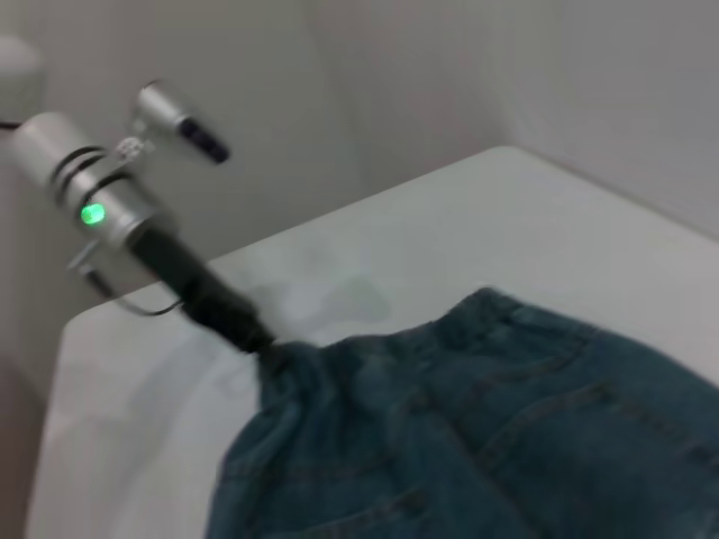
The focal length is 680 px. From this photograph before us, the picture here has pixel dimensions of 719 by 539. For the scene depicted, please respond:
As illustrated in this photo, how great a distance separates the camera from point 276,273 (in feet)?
2.408

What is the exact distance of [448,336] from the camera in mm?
543

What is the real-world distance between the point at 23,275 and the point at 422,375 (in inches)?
34.74

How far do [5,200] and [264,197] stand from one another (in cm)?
39.9

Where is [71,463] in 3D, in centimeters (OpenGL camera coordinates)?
(-23.9, -15.5, -55.5)

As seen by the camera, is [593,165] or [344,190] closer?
[593,165]

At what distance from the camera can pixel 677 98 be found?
0.509m

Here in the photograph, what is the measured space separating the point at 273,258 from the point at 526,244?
0.939 feet

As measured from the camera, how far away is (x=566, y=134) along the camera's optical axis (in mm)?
684

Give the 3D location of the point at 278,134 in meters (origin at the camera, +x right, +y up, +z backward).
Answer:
(-0.146, 0.226, -1.122)

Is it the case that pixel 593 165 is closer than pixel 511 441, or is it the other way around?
pixel 511 441

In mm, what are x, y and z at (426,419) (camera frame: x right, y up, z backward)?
(41, -101, -465)

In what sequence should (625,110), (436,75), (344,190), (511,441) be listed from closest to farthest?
(511,441) < (625,110) < (436,75) < (344,190)

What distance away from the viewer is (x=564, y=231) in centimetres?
63.4

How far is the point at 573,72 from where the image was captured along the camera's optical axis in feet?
2.030

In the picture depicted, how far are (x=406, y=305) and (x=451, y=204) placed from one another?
187mm

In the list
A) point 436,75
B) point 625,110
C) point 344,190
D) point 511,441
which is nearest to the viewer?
point 511,441

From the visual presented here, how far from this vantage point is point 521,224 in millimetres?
669

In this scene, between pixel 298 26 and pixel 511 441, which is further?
pixel 298 26

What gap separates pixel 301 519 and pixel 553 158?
480mm

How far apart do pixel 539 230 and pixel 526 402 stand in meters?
0.238

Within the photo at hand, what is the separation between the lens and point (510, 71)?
28.42 inches

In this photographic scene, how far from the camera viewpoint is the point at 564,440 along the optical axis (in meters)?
0.418
